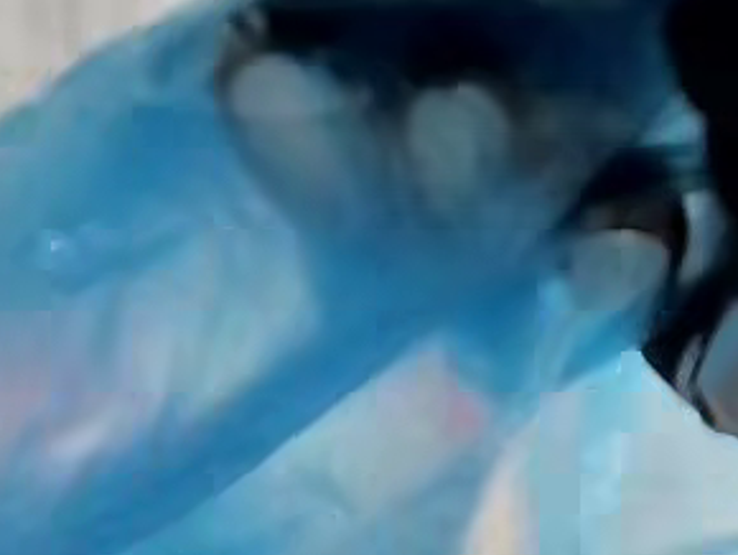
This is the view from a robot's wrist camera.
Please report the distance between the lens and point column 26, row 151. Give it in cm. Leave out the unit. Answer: 12.5
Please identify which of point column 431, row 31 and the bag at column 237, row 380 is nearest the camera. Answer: point column 431, row 31
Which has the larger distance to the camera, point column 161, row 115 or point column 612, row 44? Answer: point column 161, row 115
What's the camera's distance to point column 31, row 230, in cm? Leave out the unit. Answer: 12.1
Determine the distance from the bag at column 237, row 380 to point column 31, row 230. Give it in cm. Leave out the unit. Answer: 3.3
